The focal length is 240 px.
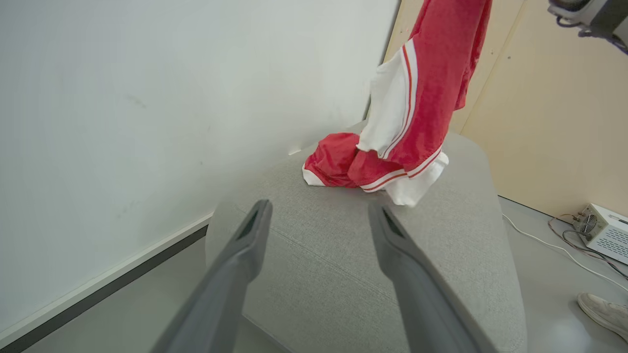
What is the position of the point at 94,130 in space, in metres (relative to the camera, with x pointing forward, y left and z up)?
(0.404, 0.385, 0.101)

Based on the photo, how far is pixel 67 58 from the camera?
0.34 metres

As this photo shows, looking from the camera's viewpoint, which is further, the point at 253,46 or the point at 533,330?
the point at 533,330

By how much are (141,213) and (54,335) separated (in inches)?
11.57

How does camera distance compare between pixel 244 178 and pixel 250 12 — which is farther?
pixel 244 178

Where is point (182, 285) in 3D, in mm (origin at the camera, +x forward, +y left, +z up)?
(619, 344, -255)

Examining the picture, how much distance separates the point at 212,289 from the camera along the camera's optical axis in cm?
6.6

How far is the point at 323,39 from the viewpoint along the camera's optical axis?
0.87 metres

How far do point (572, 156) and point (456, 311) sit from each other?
6.342 ft

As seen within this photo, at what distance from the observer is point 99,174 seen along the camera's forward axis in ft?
1.44

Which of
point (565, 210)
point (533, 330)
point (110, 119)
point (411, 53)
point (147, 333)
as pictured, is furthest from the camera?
point (565, 210)

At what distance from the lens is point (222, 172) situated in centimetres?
72.6

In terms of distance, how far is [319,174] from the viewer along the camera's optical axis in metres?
0.46

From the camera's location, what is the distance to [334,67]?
102.3cm

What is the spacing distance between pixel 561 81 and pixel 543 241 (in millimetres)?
877

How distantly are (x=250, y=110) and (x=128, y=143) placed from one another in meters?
0.34

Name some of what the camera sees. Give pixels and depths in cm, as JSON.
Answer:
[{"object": "red clothing", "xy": [417, 98], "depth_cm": 28.5}]

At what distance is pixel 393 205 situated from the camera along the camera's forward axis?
17.56 inches
